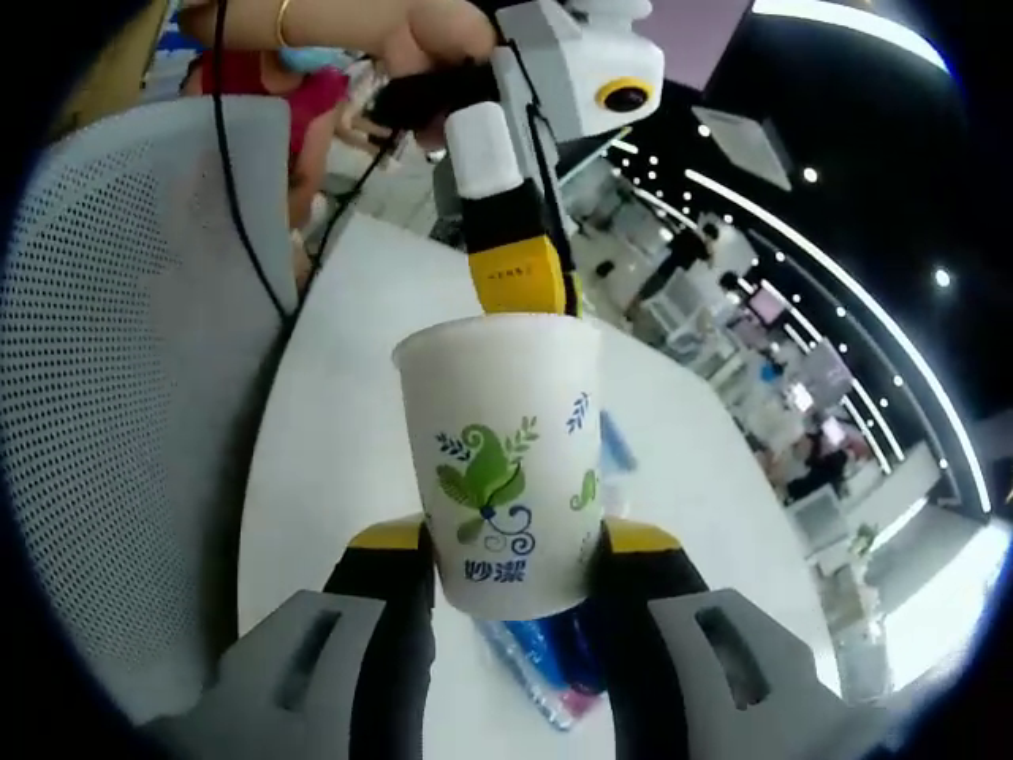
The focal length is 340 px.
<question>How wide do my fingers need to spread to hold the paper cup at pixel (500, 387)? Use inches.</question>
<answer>roughly 2.0in</answer>
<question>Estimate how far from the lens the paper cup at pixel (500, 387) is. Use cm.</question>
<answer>roughly 7.8cm</answer>
